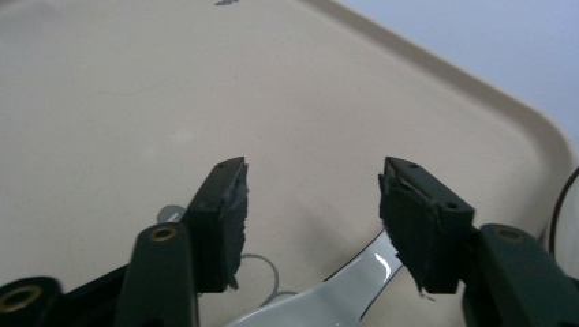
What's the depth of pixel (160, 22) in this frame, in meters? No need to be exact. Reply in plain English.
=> The distance from the camera to pixel (160, 22) is 0.23 m.
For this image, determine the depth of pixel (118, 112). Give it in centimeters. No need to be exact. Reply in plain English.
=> The depth of pixel (118, 112) is 18 cm.
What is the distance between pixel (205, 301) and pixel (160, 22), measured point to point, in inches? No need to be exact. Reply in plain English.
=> The estimated distance from pixel (160, 22) to pixel (205, 301) is 8 in.
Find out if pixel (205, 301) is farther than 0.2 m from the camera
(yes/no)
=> No
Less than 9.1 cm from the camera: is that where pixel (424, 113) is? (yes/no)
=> No
